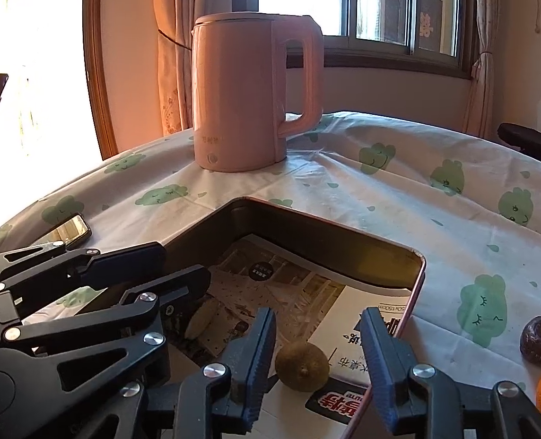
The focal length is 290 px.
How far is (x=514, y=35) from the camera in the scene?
51.60 inches

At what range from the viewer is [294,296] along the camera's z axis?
196 mm

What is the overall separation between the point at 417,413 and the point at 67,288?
0.17 m

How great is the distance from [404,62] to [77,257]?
172.5 cm

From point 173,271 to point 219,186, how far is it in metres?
0.18

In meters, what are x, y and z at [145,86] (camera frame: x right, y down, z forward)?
(-0.451, -0.467, 0.879)

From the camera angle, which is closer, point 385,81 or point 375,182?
point 375,182

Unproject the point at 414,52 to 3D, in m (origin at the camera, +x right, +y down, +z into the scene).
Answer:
(0.827, -1.053, 1.410)

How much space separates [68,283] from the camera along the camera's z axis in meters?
0.13

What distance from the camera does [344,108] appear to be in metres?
1.31

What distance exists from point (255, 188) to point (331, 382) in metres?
0.24

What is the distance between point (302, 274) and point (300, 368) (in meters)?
0.09

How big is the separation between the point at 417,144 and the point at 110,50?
0.99m

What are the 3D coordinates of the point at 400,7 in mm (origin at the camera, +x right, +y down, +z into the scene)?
(712, -1311, 1278)

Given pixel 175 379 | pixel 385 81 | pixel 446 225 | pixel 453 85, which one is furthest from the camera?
pixel 453 85

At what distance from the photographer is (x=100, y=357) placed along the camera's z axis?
74mm

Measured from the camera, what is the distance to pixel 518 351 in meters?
0.12

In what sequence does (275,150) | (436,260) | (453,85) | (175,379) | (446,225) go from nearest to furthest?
1. (175,379)
2. (436,260)
3. (446,225)
4. (275,150)
5. (453,85)

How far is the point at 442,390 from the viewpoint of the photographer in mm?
57

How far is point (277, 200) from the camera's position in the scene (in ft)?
1.01

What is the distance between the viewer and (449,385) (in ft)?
0.19

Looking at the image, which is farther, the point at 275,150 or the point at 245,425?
the point at 275,150

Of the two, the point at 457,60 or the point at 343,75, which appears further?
the point at 457,60
